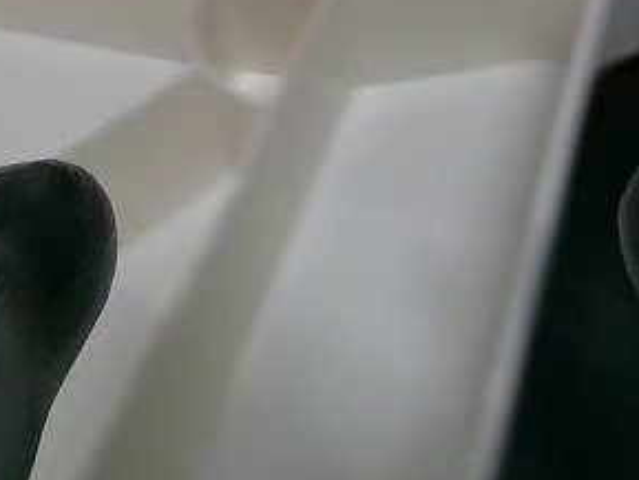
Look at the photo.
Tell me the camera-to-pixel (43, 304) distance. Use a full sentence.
Along the camera's viewing axis, pixel (43, 304) is 80 mm out.
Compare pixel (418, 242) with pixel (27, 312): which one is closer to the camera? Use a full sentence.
In the depth comparison of pixel (418, 242) and pixel (27, 312), the closer one is pixel (27, 312).
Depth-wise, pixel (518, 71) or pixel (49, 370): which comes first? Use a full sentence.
Comparing pixel (518, 71) with pixel (49, 370), the nearer to the camera is pixel (49, 370).
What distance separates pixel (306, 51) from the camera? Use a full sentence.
In this image, the depth of pixel (306, 51) is roughly 192 mm.
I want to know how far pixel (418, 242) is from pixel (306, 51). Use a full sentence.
The distance separating pixel (418, 242) and pixel (306, 51) is roughly 48 mm.
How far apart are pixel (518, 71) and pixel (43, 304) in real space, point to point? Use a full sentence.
Measured in 3D, the distance from pixel (518, 71) to pixel (43, 304) is 140 mm.
